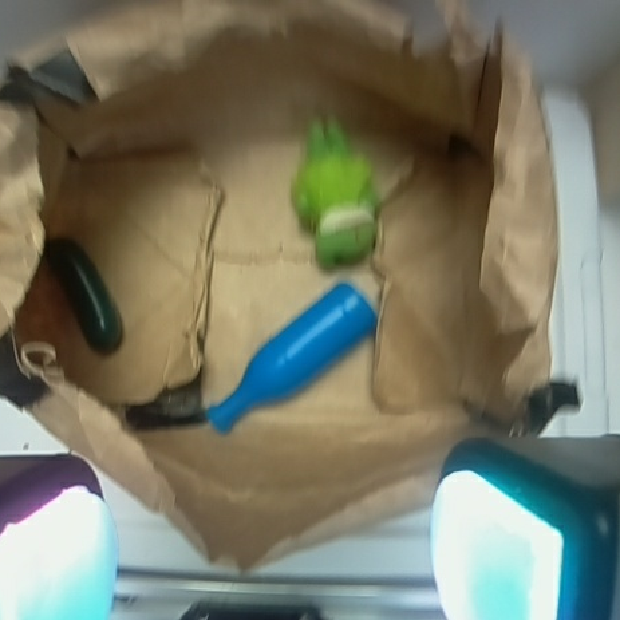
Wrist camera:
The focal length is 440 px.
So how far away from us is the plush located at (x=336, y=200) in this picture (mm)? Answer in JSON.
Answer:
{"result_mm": 248}
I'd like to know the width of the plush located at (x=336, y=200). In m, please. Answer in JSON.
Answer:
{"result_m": 0.048}
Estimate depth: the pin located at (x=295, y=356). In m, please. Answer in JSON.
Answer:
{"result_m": 0.247}
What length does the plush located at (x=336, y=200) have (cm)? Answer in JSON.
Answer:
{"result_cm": 8.6}
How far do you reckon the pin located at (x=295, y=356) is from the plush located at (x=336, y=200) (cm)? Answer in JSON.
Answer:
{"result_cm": 9.1}
